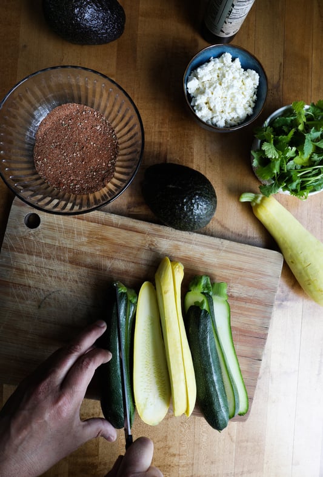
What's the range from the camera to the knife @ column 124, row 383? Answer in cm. The distance from the camera to the knife @ column 124, row 383 is 80 cm.
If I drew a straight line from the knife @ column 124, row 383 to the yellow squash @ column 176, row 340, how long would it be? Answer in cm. The distance from the knife @ column 124, row 383 to the yellow squash @ column 176, row 340 is 9 cm.
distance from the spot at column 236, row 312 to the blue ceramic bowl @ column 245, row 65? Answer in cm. The distance from the spot at column 236, row 312 to the blue ceramic bowl @ column 245, row 65 is 34 cm.
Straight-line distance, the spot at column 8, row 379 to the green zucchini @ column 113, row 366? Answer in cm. A straight line from the spot at column 8, row 379 to the green zucchini @ column 113, row 366 would be 15 cm long.
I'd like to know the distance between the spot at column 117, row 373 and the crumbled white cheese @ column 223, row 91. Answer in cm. In the real scene, the spot at column 117, row 373 and the crumbled white cheese @ column 223, row 91 are separated by 39 cm, point to point.
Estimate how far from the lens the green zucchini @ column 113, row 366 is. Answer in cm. The green zucchini @ column 113, row 366 is at a depth of 81 cm.
